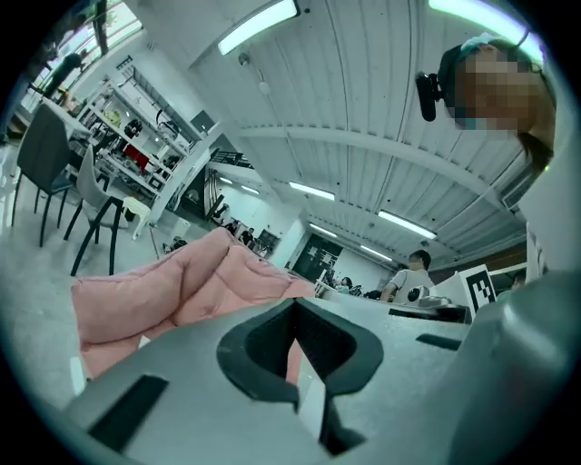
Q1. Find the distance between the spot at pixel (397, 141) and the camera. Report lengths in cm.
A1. ~138.9 cm

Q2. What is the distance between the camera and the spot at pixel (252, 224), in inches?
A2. ~186.7 in

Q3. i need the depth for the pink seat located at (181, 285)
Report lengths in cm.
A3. ~45.4 cm

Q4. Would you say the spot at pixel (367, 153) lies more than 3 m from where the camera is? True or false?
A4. false

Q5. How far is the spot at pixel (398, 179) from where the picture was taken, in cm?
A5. ~192.6 cm

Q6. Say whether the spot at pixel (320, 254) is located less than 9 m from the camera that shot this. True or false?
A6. true

